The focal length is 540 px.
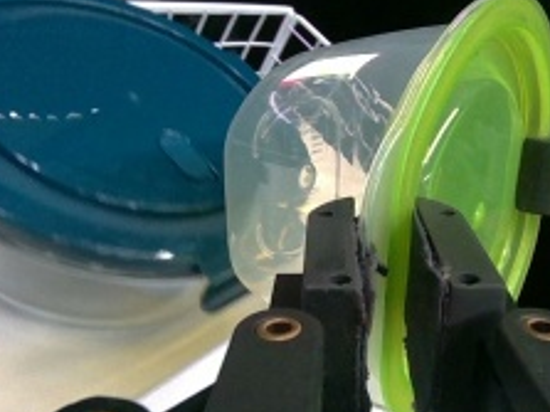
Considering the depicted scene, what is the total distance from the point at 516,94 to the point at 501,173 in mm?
26

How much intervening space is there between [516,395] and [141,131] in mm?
170

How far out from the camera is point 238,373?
0.06m

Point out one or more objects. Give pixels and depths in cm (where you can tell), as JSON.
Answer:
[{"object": "green-lidded container", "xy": [425, 166]}, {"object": "blue-lidded container", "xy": [40, 117], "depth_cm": 18.6}]

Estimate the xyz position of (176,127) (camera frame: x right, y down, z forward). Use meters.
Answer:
(-0.037, -0.030, 0.214)

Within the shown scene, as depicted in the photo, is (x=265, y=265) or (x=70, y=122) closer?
(x=265, y=265)

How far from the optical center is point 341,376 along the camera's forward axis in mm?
78

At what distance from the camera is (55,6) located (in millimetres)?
231

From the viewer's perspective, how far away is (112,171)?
0.18m

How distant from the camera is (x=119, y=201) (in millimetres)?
176

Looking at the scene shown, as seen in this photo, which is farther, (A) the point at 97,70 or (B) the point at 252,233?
(A) the point at 97,70

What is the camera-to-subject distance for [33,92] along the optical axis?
0.630ft

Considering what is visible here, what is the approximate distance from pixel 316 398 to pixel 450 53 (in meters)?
0.07

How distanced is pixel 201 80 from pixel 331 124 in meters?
0.11

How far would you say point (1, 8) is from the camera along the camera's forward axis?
21.4 cm

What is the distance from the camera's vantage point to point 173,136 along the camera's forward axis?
0.684 ft

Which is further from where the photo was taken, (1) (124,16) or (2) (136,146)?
(1) (124,16)

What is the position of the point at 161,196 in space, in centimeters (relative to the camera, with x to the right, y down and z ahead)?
(-3.7, -0.3, 18.4)
